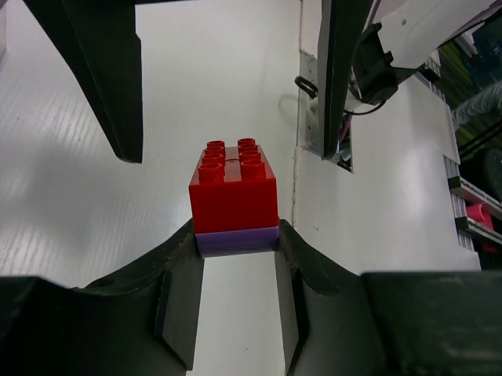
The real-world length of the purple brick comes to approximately 1.2 inches.
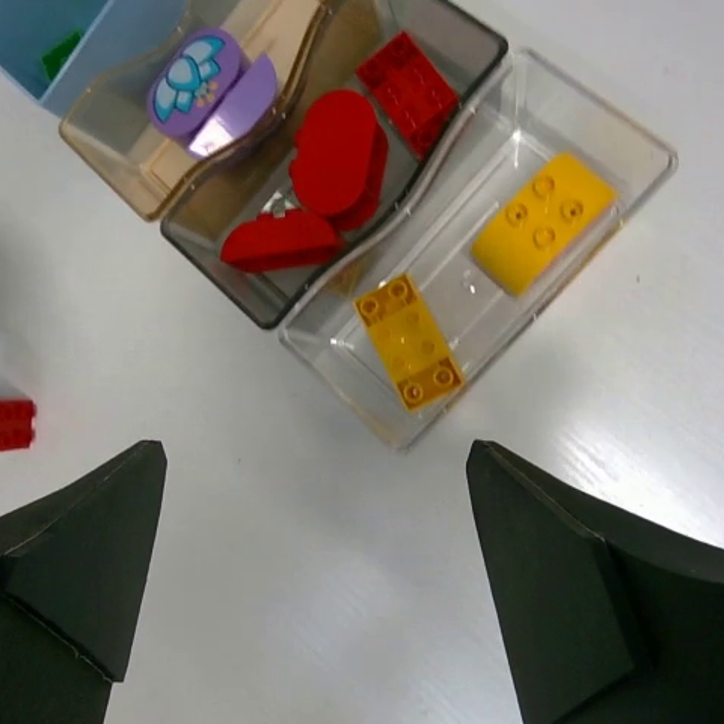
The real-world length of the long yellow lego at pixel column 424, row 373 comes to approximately 2.4 inches.
